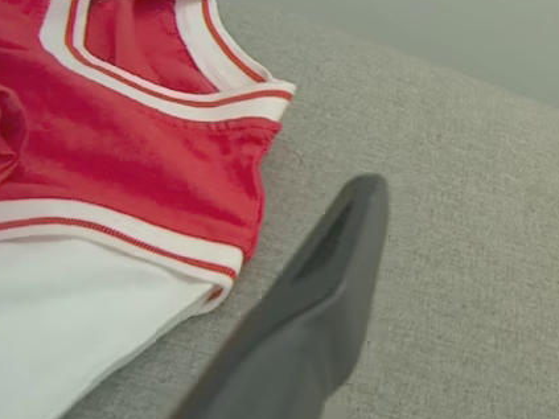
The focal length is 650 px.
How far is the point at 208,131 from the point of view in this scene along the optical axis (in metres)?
0.254

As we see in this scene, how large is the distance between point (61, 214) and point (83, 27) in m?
0.119

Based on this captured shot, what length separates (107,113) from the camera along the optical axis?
0.800ft

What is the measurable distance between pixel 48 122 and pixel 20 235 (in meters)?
0.045

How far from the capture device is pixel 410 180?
11.32 inches

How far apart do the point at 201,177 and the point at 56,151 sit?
0.045m

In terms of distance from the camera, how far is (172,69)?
306 millimetres

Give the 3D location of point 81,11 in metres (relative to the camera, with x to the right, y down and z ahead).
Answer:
(-0.083, -0.087, 0.313)

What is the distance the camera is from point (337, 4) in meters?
0.689

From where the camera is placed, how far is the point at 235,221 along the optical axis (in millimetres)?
231

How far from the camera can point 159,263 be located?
0.215m

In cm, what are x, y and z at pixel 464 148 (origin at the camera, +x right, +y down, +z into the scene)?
(9.1, -3.0, 31.7)

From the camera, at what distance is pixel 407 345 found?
8.80 inches

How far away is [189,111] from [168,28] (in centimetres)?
9.3

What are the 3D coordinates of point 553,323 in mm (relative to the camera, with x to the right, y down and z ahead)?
(104, 46, 238)

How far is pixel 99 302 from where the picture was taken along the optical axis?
20.7 cm
